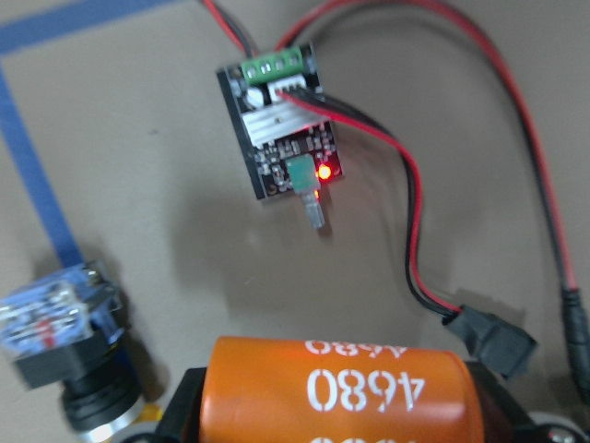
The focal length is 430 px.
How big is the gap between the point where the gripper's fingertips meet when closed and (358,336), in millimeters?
34

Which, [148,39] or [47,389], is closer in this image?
[148,39]

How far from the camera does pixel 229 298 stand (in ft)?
0.603

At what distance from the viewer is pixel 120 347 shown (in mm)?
181

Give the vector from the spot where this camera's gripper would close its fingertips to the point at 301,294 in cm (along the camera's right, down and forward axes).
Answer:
(-1.1, -2.7, 2.4)

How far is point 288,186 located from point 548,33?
11.2cm

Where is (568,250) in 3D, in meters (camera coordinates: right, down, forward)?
(0.115, 0.012, 0.181)

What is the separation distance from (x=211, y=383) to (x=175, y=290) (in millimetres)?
68

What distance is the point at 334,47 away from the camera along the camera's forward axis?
0.157 m

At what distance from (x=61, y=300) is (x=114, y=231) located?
0.034m

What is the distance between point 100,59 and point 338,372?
137 millimetres

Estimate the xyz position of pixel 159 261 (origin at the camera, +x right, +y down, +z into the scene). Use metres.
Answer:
(-0.058, 0.016, 0.179)

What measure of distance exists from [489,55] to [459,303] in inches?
3.97

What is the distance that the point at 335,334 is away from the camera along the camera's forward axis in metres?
0.190

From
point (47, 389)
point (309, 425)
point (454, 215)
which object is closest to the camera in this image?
point (309, 425)

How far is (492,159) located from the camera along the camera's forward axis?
0.170 m

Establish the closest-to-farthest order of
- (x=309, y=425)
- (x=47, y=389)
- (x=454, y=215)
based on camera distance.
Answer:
(x=309, y=425) → (x=454, y=215) → (x=47, y=389)

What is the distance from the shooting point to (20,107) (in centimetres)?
16.0

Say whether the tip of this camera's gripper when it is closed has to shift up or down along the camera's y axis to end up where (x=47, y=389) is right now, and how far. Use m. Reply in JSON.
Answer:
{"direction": "down", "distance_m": 0.019}

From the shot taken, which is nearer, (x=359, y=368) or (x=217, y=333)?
(x=359, y=368)

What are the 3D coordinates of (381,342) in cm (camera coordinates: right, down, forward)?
(3.7, 5.3, 19.1)

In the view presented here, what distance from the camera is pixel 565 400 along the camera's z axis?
0.201 metres

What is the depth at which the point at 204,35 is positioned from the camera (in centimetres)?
15.5

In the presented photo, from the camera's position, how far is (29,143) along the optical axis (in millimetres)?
164

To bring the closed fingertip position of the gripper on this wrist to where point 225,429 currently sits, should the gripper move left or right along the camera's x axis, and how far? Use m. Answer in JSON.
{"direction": "left", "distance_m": 0.032}

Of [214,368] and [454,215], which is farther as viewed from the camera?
[454,215]

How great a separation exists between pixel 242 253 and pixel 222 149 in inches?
1.71
